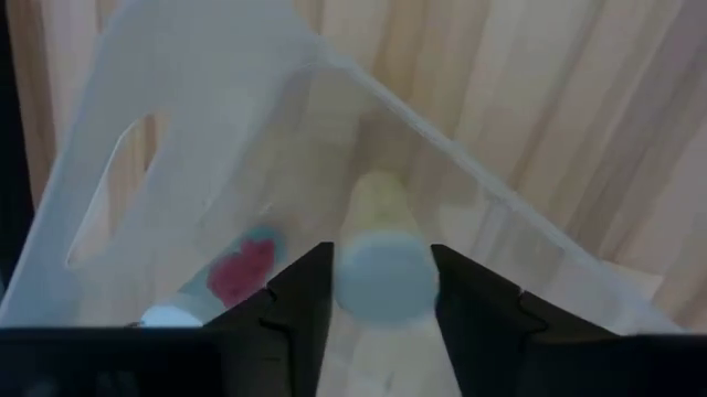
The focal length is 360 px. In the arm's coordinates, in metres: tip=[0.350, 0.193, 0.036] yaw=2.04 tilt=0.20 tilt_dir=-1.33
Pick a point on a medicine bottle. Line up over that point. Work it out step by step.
Medicine bottle: pixel (381, 237)
Spot straight below the gripper: (388, 263)
Error right in the image ≈ 0.000 m
Error up in the image ≈ 0.016 m
Image right, in the arm's axes = (cos(yaw), sin(yaw)) = (cos(2.04), sin(2.04)) = (-0.452, 0.892)
Image up, in the arm's axes = (-sin(yaw), cos(yaw)) = (-0.892, -0.452)
Move = error right × image right + error up × image up = 0.000 × (-0.452, 0.892) + 0.016 × (-0.892, -0.452) = (-0.014, -0.007) m
Goal = tip + move = (0.350, 0.193) + (-0.014, -0.007) = (0.336, 0.186) m
Length of the move = √((-0.014)² + (-0.007)²) = 0.016 m
Lined up already (within 0.02 m)? 0.016 < 0.02, so yes
